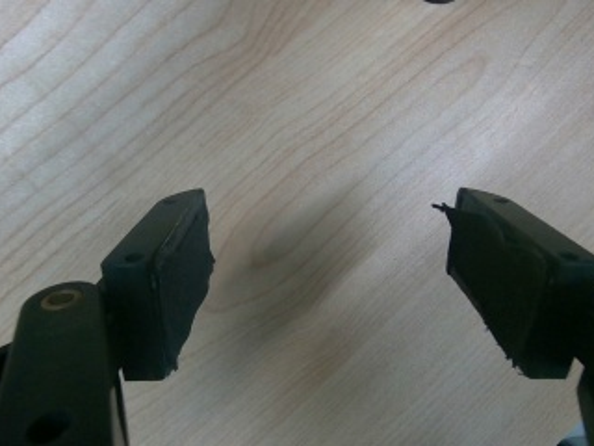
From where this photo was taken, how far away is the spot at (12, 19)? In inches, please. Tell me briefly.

Maybe 4.7in.

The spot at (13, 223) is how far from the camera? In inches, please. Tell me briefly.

That's 4.9in.

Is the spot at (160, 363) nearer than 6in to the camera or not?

yes

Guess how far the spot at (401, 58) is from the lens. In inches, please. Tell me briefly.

Maybe 5.2in.

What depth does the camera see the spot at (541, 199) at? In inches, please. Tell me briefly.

5.6in.

